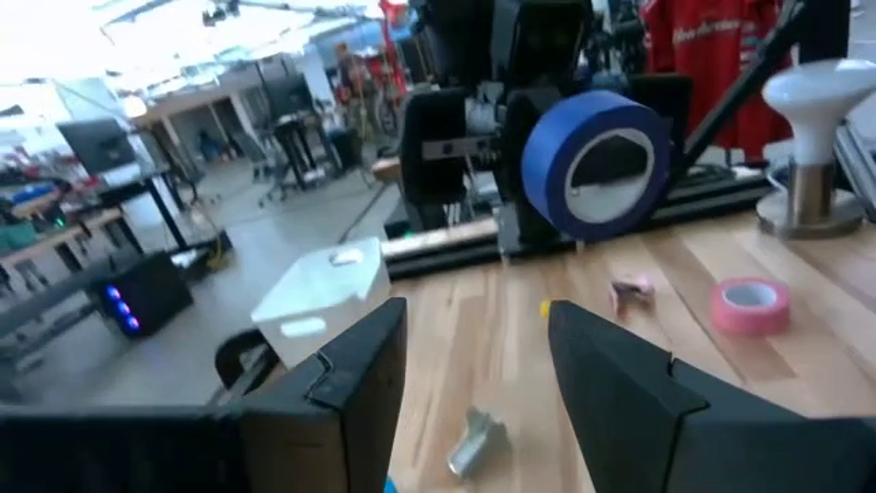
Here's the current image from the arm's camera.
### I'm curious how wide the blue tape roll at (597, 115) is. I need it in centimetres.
6.6 cm

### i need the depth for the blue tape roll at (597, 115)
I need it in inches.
6.9 in

